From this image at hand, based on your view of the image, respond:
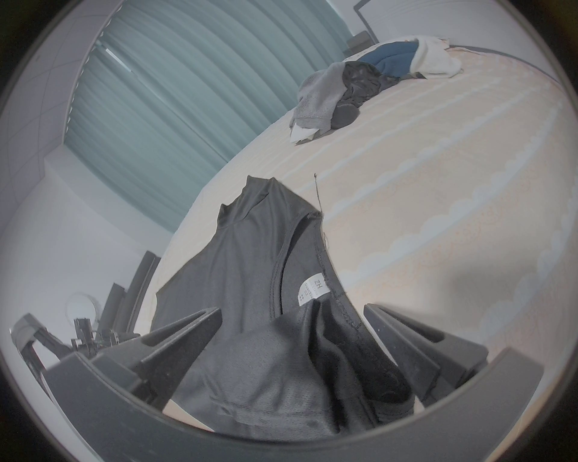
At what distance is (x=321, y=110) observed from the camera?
26.0 cm

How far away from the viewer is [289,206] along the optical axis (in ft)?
0.694

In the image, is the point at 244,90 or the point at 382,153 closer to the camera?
the point at 382,153

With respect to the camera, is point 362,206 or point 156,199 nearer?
point 362,206

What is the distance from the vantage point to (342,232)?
14.7cm

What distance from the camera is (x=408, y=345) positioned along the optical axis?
0.147 ft

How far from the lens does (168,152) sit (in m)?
1.333

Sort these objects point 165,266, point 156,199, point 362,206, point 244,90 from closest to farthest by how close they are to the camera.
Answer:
point 362,206 < point 165,266 < point 244,90 < point 156,199

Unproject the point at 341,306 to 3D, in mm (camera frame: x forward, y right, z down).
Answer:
(108, 40, 57)

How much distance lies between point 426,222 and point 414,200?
0.085 feet

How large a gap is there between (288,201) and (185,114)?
66.91 inches

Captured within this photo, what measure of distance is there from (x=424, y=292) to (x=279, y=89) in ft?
5.294

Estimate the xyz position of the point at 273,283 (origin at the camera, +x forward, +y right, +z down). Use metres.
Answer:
(0.162, -0.016, 0.056)

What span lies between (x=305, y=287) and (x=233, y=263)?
0.141 metres

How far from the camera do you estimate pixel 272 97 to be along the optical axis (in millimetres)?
1109

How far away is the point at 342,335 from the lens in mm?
92

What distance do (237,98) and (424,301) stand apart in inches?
65.72

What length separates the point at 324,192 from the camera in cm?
19.7

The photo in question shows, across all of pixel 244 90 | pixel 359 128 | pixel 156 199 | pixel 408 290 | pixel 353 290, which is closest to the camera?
pixel 408 290

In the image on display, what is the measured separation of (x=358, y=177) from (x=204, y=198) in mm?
934

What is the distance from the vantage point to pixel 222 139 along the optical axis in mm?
1333

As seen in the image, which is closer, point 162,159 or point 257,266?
point 257,266

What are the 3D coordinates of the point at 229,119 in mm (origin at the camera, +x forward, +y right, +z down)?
(1206, -549, -1039)
